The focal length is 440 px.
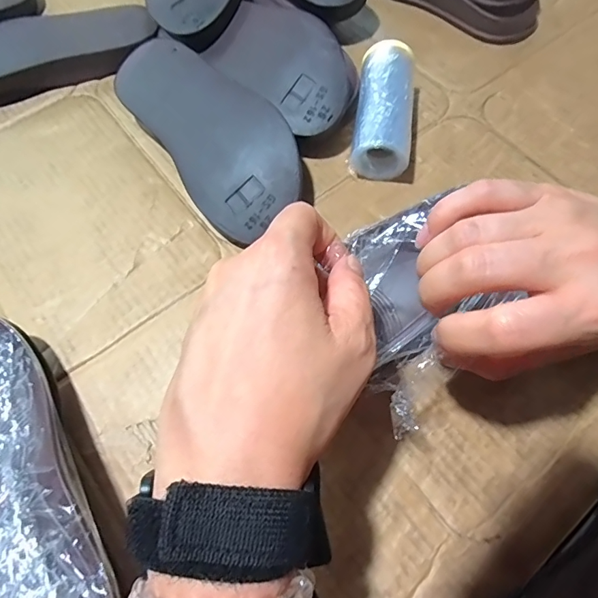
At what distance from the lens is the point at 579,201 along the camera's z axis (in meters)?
0.19

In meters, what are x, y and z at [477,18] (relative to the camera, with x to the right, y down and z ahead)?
(0.162, -0.254, 0.394)

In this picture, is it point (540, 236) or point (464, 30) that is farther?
point (464, 30)

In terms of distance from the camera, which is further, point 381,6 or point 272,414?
point 381,6

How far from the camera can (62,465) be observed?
0.22m

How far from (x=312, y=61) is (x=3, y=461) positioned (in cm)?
32.5

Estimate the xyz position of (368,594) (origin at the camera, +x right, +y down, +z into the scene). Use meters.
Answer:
(0.037, 0.155, 0.228)

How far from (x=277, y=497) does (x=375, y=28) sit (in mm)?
434

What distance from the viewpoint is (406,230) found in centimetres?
26.5

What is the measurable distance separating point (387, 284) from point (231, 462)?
0.537 feet

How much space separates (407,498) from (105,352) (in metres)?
0.21

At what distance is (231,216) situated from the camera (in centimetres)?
30.4

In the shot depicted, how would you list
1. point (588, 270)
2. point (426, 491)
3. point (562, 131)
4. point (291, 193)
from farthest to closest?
point (562, 131) → point (291, 193) → point (426, 491) → point (588, 270)

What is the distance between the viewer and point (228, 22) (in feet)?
1.16

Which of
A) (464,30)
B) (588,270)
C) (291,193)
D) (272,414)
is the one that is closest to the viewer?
(272,414)

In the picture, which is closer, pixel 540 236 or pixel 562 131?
pixel 540 236

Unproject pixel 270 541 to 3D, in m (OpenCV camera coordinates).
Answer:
(-0.009, 0.073, 0.132)

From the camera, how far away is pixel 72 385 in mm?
273

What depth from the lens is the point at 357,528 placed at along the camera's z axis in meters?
0.24

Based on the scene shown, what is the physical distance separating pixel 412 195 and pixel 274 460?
24.5 cm

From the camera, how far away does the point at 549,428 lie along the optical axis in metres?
0.26

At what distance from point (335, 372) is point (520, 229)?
99mm

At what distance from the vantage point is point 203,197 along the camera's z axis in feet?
1.02
